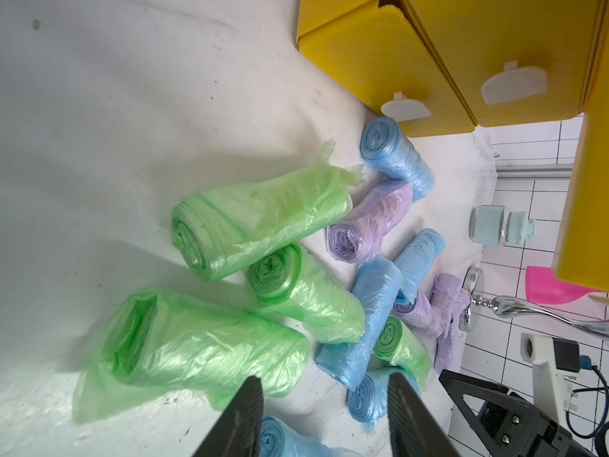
- What depth would a depth sensor at the camera report for point (419, 111)? Use metres.
- 0.215 meters
- Depth comparison between the blue roll located at (288, 448) and the green roll located at (191, 349): which is farther?
- The blue roll
- Between point (597, 122) and point (495, 123), how much farther out is the latter? Use metres.
- 0.159 meters
- Estimate depth: point (384, 51). Use metres.
- 0.162 meters
- What's the camera's distance to point (224, 84)? Use metres.
- 0.148 meters
